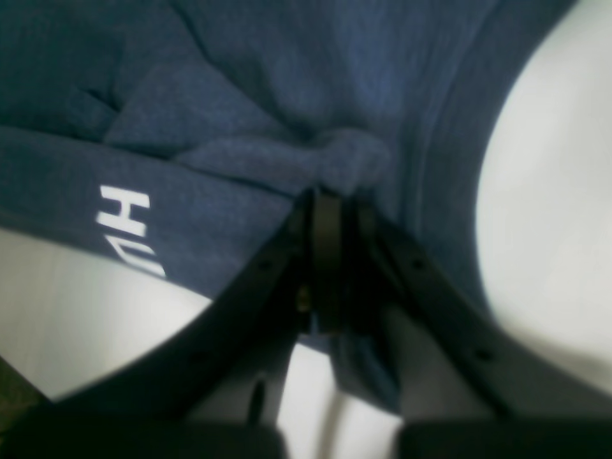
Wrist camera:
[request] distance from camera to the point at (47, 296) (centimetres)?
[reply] 31cm
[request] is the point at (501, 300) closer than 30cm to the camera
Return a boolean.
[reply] true
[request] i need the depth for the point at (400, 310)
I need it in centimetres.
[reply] 8cm
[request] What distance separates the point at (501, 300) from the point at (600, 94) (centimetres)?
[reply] 8cm
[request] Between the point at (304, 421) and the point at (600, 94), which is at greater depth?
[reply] the point at (304, 421)
